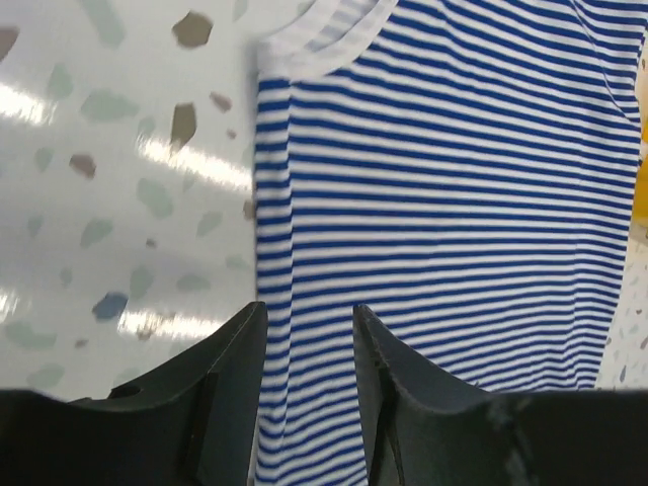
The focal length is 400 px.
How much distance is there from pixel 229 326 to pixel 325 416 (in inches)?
6.69

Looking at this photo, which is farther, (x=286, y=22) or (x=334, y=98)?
(x=334, y=98)

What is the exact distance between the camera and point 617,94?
339 millimetres

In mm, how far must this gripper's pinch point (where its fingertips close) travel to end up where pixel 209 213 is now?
85

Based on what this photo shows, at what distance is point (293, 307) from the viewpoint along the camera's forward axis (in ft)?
0.761

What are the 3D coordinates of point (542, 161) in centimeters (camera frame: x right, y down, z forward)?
(17.5, -7.0, 32.3)

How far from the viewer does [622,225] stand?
1.288 ft

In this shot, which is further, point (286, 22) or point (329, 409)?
point (329, 409)

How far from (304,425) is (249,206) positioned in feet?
0.474

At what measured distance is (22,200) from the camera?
0.532 ft

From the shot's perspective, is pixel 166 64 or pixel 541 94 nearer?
pixel 166 64

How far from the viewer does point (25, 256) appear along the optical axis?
0.543 feet

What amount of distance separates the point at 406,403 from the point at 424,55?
0.786 feet

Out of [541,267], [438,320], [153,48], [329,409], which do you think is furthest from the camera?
[541,267]

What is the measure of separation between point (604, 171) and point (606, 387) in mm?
255

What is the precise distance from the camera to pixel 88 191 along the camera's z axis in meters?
0.173

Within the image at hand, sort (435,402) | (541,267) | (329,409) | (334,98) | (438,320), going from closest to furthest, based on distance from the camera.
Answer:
1. (435,402)
2. (334,98)
3. (329,409)
4. (438,320)
5. (541,267)

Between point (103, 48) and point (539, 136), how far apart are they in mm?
304

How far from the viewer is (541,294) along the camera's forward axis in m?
0.355

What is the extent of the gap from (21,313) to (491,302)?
0.306m

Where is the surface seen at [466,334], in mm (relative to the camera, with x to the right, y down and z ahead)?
(108, 70, 313)

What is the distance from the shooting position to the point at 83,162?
17.0 cm

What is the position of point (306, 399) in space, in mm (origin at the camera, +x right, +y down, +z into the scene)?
(-15, 97, 248)

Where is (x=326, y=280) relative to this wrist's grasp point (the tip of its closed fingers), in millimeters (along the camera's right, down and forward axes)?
(6, -3, 92)

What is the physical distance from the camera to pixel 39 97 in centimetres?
15.9

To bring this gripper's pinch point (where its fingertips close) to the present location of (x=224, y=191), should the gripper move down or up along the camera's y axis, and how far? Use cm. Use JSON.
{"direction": "up", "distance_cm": 5.2}

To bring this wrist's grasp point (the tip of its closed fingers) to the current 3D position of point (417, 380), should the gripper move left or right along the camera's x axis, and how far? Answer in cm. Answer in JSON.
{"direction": "right", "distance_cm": 2.6}
